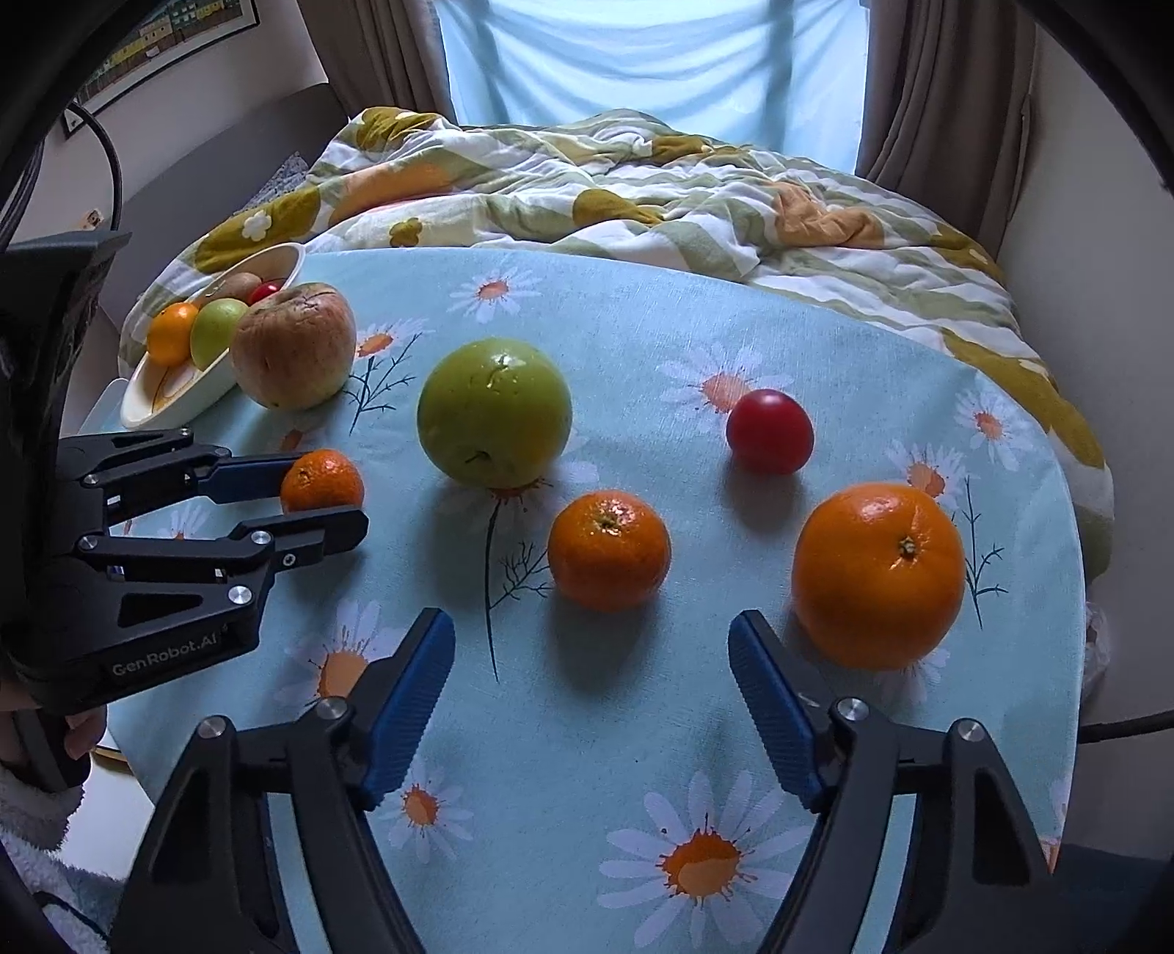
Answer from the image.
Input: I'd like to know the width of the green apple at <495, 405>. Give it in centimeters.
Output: approximately 5.1 cm
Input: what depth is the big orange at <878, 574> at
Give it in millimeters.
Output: approximately 98 mm
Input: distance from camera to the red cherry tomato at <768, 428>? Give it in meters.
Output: approximately 0.148 m
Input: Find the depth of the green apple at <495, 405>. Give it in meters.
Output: approximately 0.132 m
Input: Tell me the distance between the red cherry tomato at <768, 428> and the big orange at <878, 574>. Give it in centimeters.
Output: approximately 6.8 cm
